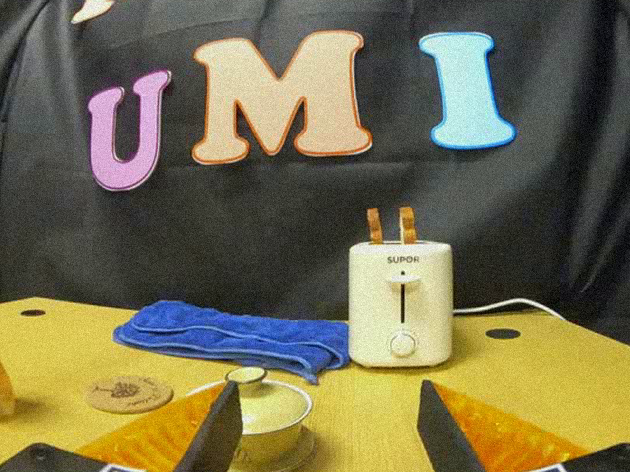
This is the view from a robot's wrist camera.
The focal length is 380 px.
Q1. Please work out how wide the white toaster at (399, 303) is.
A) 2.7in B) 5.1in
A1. B)

